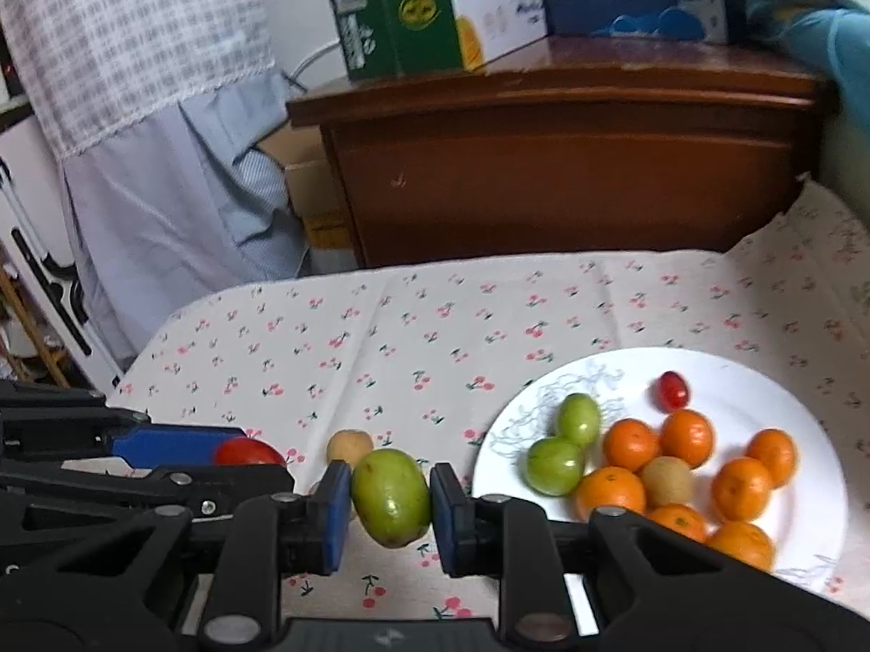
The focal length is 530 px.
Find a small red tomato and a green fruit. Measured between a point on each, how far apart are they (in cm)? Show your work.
Small red tomato: at (674, 389), depth ≈ 27.4 cm
Green fruit: at (391, 506), depth ≈ 12.6 cm
Offset in the image plane ≈ 16.5 cm
Depth offset = 27.4 - 12.6 = 14.8 cm
Total distance = sqrt(offset in the image plane^2 + depth offset^2) = sqrt(16.5^2 + 14.8^2) = 22.2 cm
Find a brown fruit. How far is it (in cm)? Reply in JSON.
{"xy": [667, 481], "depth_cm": 22.1}
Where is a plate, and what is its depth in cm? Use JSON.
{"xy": [807, 547], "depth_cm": 17.8}
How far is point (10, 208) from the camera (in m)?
0.695
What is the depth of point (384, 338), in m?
0.405
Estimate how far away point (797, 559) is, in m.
0.177
